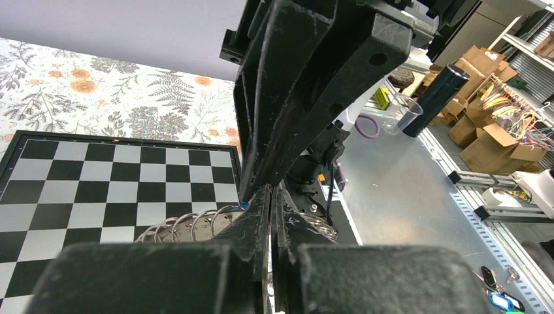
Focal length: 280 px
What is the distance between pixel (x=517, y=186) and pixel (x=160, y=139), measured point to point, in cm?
96.0

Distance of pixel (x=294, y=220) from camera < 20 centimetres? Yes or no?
Yes

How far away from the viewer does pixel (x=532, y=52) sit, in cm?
306.6

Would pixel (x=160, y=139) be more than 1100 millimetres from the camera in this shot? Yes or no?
No

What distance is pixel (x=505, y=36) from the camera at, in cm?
338.3

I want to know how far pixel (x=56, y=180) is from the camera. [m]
0.359

